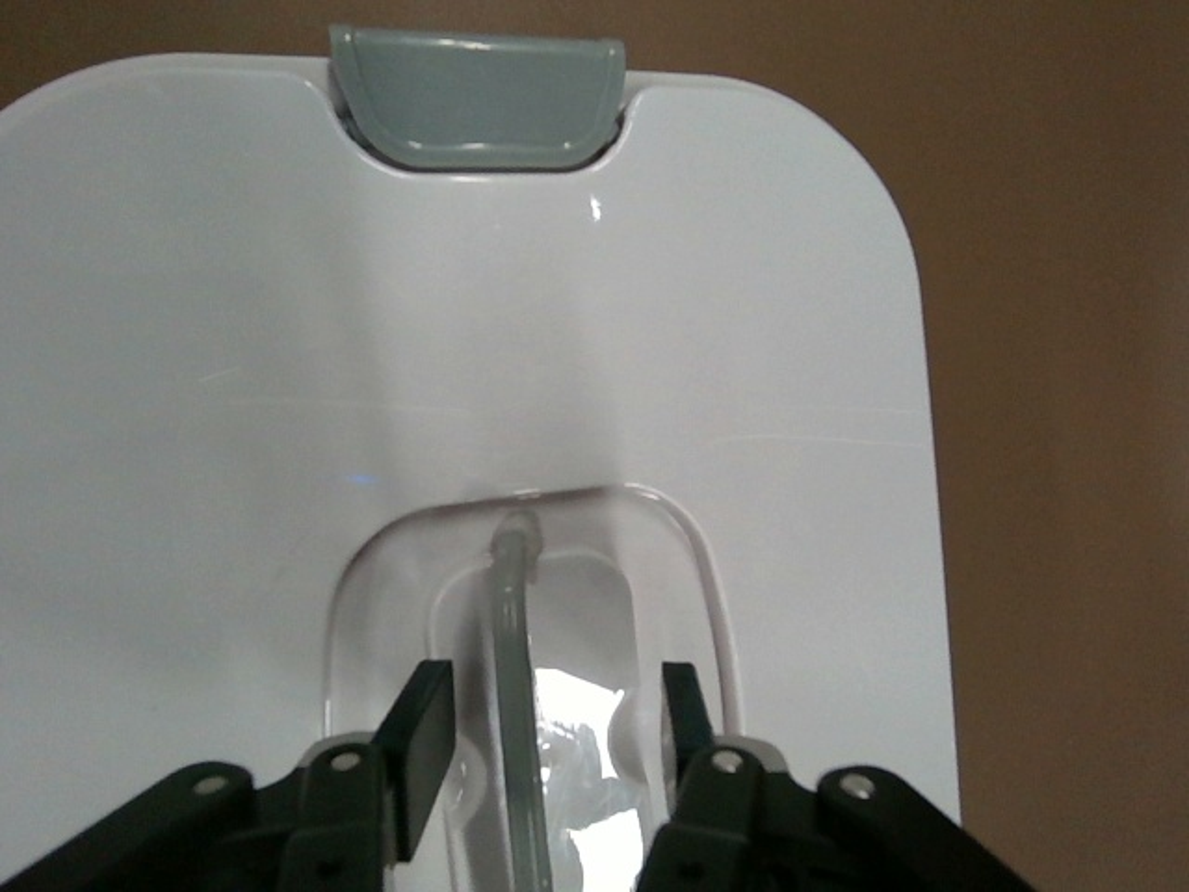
<question>What's the real length of the grey clip, longest dimension?</question>
<answer>~5.9 centimetres</answer>
<question>Does the grey clip stretch wider than 4 centimetres? (yes/no)</question>
<answer>no</answer>
<question>Estimate depth: the grey clip.</question>
<answer>~15.3 centimetres</answer>
